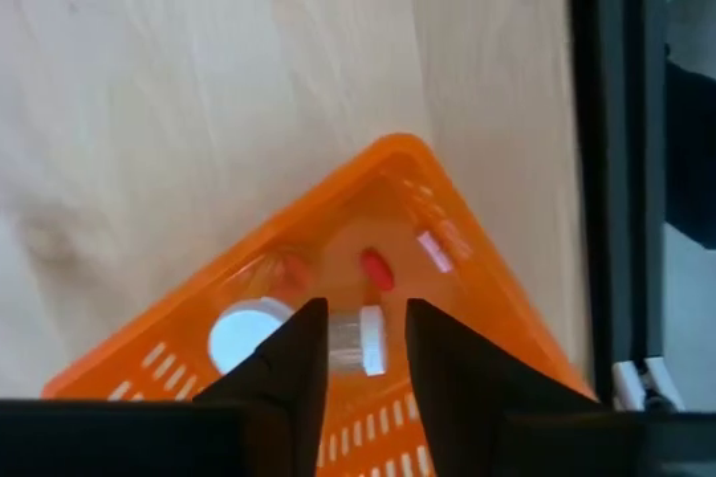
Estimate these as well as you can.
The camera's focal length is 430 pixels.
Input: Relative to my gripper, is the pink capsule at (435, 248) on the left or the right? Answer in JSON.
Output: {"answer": "right"}
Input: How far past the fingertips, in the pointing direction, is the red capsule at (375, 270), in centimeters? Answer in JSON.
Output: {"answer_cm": 6.2}
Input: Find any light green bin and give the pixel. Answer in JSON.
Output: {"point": null}
